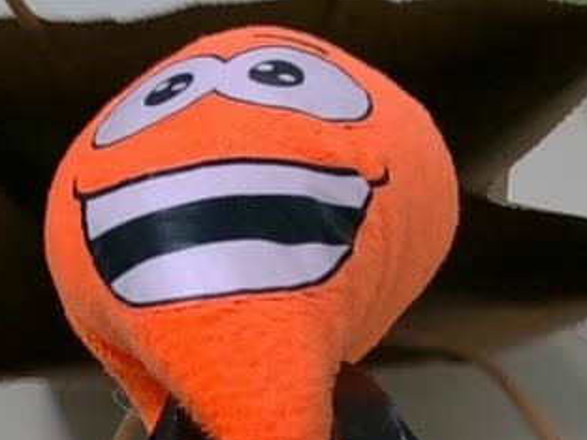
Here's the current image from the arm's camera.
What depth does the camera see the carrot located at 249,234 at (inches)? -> I'd say 3.3 inches.
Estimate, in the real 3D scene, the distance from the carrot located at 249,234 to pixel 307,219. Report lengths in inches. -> The distance is about 0.3 inches.
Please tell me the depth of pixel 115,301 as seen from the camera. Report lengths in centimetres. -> Its depth is about 8.3 centimetres.
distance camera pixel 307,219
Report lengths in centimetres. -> The depth is 8.7 centimetres.
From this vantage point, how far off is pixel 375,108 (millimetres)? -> 112 millimetres.
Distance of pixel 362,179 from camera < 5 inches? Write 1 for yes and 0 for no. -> 1
